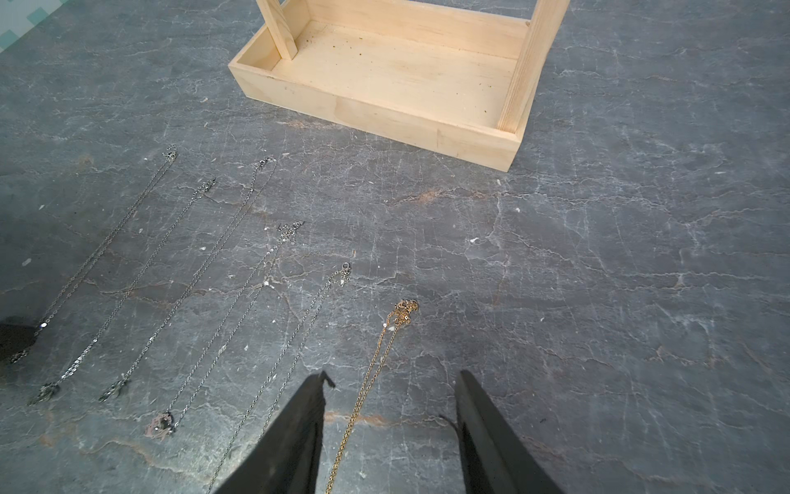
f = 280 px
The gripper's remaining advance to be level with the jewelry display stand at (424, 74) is 300 mm.
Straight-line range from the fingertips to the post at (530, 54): 212 mm.
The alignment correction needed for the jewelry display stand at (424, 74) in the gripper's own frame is 37 mm right and 104 mm up.
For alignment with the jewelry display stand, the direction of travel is right.
